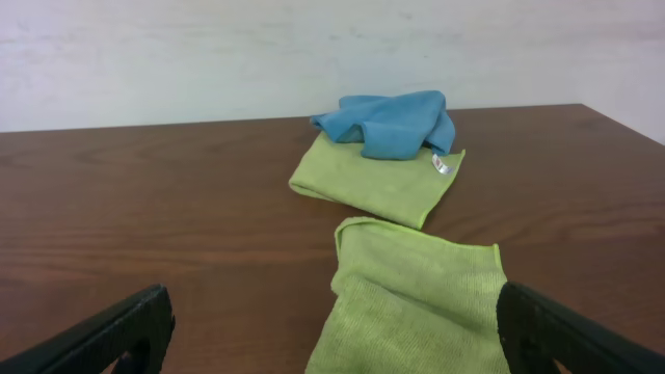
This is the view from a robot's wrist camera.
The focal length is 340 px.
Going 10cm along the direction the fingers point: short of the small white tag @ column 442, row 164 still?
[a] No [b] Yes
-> b
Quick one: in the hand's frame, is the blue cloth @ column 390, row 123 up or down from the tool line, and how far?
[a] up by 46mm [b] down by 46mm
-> b
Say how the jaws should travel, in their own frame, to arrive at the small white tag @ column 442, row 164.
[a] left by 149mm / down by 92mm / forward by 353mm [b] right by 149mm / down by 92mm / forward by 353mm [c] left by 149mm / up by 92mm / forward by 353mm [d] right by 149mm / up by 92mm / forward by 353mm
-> b
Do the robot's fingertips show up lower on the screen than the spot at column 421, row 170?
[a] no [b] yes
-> b
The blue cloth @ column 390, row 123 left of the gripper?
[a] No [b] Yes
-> a
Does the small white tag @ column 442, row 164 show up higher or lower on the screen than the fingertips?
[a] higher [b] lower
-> a
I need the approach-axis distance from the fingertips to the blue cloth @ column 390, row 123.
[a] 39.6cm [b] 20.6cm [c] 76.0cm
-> a
